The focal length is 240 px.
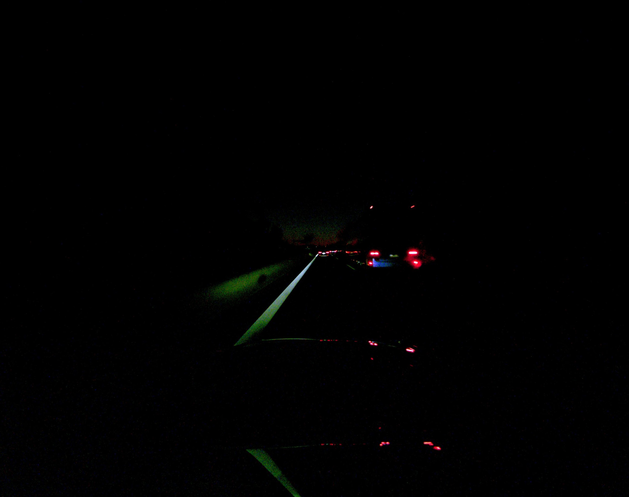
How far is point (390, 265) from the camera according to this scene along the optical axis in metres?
11.9

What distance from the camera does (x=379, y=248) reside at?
39.0ft

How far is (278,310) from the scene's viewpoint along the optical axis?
5766 mm

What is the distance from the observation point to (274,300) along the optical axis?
6.93 m

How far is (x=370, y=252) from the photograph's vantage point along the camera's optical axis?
520 inches

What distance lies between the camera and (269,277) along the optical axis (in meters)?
11.0

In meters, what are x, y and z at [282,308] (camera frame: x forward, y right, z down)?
(5.93, -0.92, 1.53)

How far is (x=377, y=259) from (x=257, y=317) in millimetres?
8066

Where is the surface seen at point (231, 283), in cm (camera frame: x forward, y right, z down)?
(673, -250, 103)

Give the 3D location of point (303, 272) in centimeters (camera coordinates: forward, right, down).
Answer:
(1527, -97, 160)

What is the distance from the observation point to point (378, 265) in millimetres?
11922

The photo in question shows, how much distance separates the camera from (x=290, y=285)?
9.82 m

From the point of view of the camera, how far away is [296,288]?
354 inches

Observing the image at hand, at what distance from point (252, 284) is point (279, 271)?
525 cm
